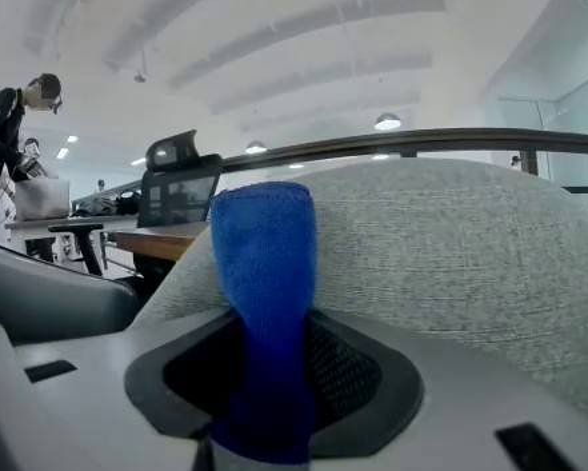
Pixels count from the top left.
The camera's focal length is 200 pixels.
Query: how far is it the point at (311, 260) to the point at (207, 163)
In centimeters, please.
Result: Approx. 82.4cm
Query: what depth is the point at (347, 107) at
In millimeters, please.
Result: Approx. 4426mm
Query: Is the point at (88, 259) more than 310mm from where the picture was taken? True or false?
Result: True
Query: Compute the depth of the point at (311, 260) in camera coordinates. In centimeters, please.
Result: Approx. 9.9cm
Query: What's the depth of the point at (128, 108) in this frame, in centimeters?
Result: Approx. 314.5cm
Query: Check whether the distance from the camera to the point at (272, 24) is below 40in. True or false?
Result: False
